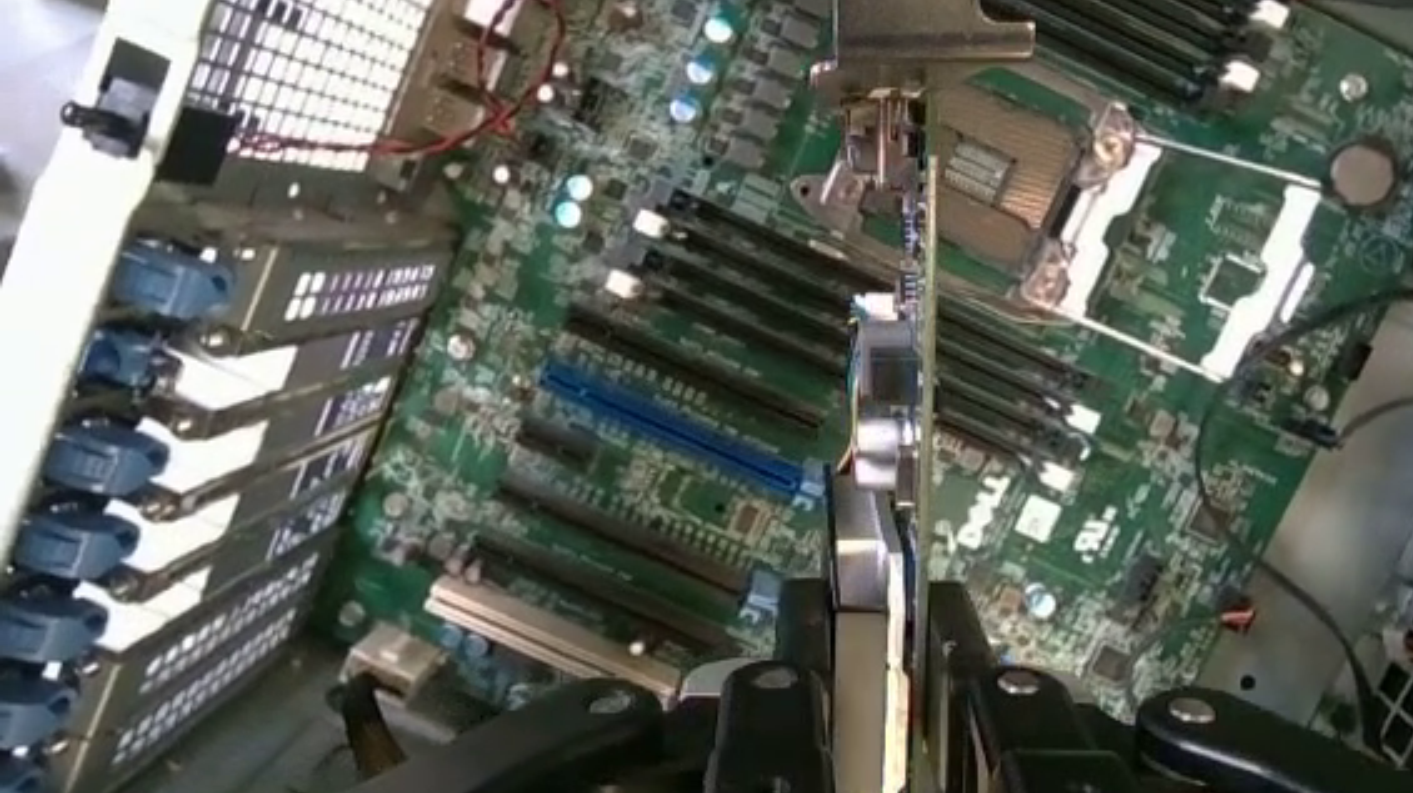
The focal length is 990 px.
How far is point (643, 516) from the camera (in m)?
0.327
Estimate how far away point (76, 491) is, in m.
0.207
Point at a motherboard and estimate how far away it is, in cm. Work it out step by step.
Position in the image: (1109, 306)
Edge pixels: (463, 155), (1287, 505)
Span in pixels = sqrt((1287 - 463)**2 + (505 - 155)**2) = 895 px
Physical span ~ 29.2 cm
Distance from the camera = focal length * physical span / span in pixels = 990 * 29.2 / 895 = 32.3 cm
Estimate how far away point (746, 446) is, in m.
0.323
